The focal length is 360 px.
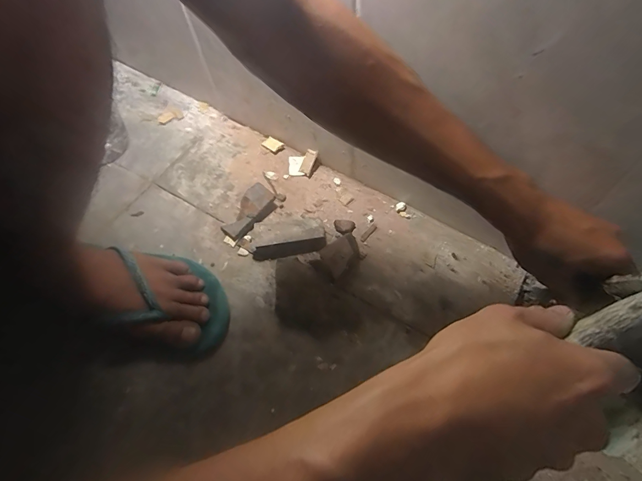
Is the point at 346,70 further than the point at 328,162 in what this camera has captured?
No

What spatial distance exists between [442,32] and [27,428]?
539 mm

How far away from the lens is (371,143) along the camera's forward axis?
0.986ft

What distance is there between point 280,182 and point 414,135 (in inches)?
10.80

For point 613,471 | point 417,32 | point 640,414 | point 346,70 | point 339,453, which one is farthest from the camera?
point 640,414

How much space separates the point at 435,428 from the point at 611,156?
0.876ft

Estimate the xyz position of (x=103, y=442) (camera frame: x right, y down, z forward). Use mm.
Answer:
(-238, 221, 398)

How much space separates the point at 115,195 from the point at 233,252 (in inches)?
8.29

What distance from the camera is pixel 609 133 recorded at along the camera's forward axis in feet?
0.906

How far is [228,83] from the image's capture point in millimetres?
530

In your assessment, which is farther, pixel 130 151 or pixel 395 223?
pixel 130 151

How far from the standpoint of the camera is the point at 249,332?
412 millimetres

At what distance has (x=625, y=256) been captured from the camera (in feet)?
0.956

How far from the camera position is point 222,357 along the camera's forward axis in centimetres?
39.7

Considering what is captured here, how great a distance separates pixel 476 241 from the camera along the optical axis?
1.512 feet

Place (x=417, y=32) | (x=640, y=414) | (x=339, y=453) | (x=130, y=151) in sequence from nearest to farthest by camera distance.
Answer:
(x=339, y=453), (x=417, y=32), (x=640, y=414), (x=130, y=151)

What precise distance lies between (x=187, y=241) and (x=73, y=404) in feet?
0.725

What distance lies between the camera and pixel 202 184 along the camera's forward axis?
1.736ft

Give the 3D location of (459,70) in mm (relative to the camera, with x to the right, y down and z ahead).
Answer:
(116, -143, 305)

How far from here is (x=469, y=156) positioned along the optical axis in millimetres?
286

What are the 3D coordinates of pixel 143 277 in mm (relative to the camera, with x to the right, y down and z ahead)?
(-199, 41, 406)

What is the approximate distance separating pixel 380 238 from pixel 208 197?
0.248 meters

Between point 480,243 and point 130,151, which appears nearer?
point 480,243
